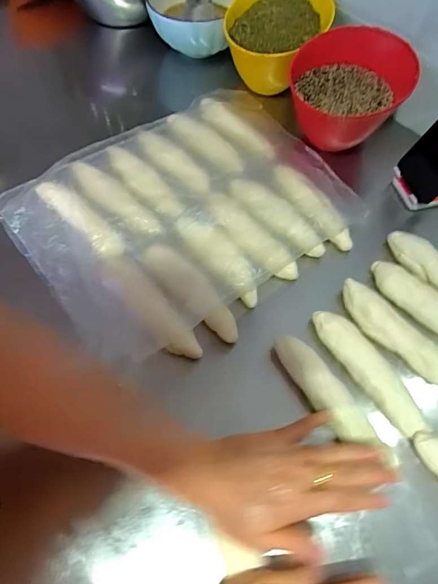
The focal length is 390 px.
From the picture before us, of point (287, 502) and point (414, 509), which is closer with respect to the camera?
point (287, 502)

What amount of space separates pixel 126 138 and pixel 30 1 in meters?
0.484

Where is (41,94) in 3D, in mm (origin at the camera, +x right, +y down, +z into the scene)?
(-352, -391, 776)

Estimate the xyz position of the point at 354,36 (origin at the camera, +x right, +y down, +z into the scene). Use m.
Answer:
(0.190, -0.359, 0.551)

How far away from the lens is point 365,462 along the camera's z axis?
344 mm

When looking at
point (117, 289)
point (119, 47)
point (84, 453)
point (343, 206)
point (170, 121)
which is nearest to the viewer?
point (84, 453)

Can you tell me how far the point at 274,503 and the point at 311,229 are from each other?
31.6 centimetres

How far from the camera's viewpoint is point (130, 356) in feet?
1.325

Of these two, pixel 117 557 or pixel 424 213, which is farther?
pixel 424 213

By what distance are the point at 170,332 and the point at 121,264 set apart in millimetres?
120

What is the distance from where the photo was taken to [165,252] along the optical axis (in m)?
0.484

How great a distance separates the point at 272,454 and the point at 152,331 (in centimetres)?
17.2

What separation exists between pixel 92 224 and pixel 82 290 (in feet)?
0.286

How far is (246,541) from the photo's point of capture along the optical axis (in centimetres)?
31.9

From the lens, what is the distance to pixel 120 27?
0.772 m

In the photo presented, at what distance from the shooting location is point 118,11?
28.93 inches

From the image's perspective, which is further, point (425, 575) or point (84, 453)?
point (425, 575)

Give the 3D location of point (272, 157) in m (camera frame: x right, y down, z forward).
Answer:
(0.078, -0.197, 0.573)

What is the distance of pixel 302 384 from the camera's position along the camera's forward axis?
16.37 inches

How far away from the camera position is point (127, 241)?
1.597 feet

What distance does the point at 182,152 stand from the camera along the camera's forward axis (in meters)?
0.557

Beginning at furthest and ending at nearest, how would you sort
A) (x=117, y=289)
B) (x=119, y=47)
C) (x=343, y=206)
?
(x=119, y=47) > (x=343, y=206) > (x=117, y=289)

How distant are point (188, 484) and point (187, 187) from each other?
1.228 ft
